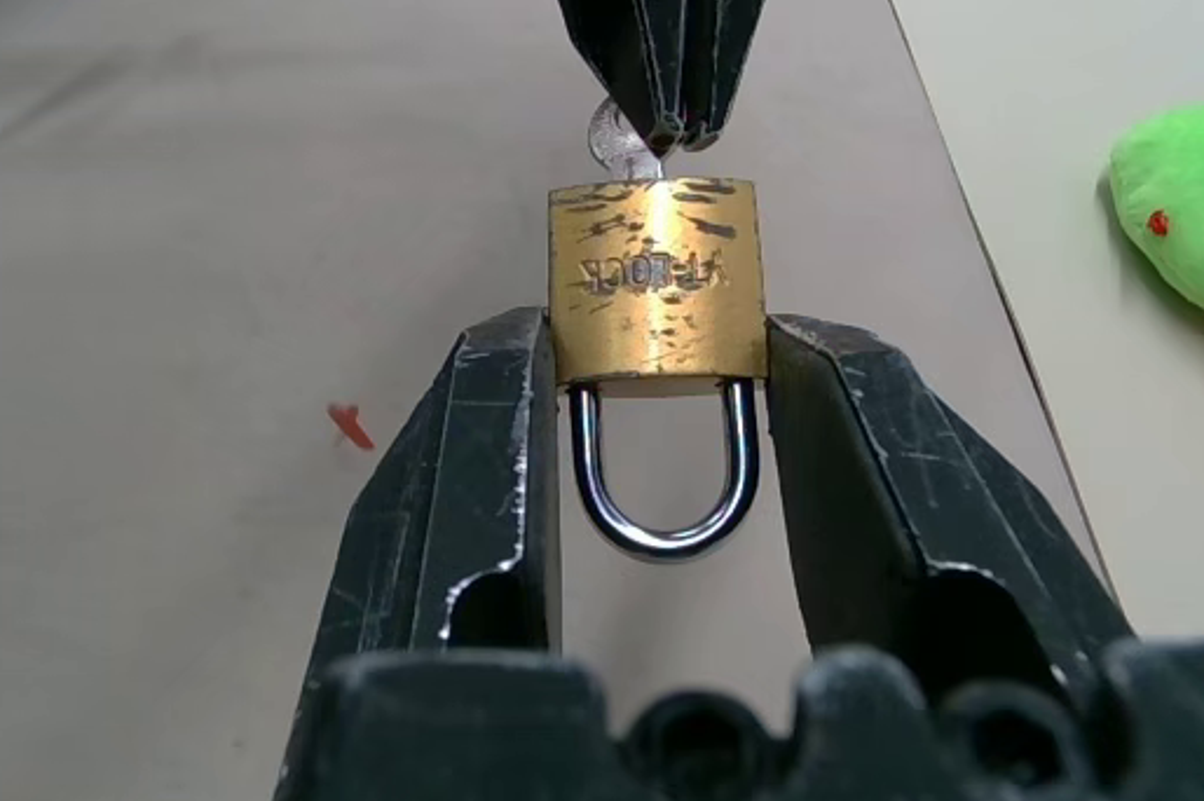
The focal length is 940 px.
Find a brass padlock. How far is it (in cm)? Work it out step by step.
Pixel: (657, 268)
Opposite edges: (652, 182), (667, 559)
Size in pixels = √((667 − 652)² + (559 − 182)²) = 377 px
True size ≈ 4.3 cm
Distance from the camera = focal length × true size / size in pixels = 940 × 4.3 / 377 = 10.7 cm
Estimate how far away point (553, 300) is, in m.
0.110
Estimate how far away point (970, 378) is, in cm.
29.7
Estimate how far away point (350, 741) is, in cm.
5.6
